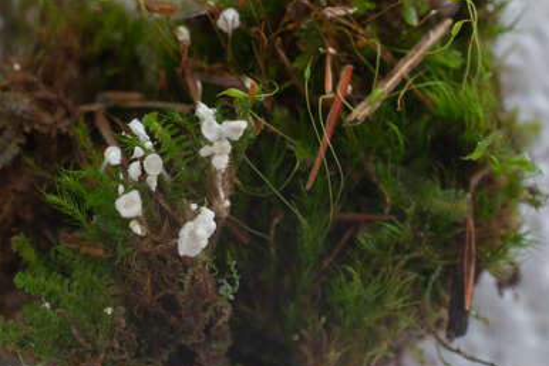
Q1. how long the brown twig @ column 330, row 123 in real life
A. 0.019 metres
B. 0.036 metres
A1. A

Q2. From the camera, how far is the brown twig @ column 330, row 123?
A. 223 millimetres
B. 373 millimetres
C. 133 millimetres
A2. C

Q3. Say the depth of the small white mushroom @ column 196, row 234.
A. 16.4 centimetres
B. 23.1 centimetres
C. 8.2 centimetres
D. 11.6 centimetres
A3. D

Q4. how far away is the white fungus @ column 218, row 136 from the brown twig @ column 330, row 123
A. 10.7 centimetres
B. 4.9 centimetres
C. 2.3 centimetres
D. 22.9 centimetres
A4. C

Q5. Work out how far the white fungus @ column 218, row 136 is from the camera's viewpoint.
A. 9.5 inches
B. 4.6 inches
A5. B

